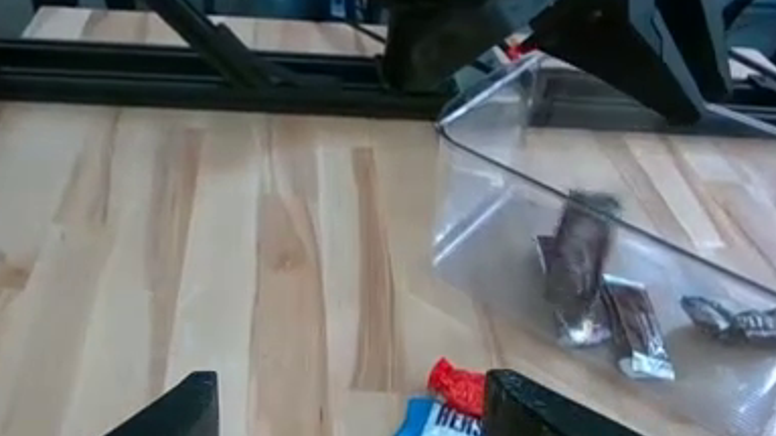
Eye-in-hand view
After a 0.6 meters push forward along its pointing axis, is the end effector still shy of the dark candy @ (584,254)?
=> no
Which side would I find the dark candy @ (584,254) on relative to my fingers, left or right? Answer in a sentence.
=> With respect to the fingers, the dark candy @ (584,254) is located on the right.
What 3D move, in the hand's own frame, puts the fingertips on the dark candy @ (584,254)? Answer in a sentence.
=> Measured from the fingertips in the gripper's frame, the dark candy @ (584,254) lies 0.137 meters to the right, 0.049 meters down and 0.242 meters forward.
